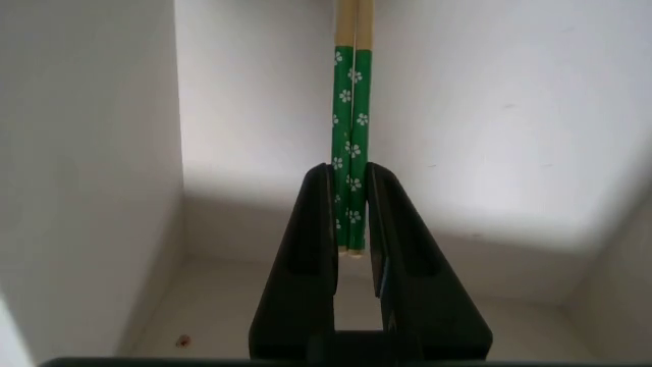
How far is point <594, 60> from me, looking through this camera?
19.3 cm
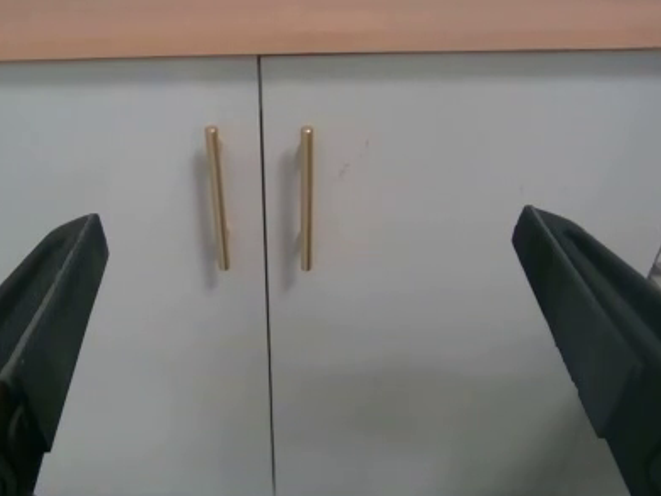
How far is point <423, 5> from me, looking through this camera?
50.2 cm
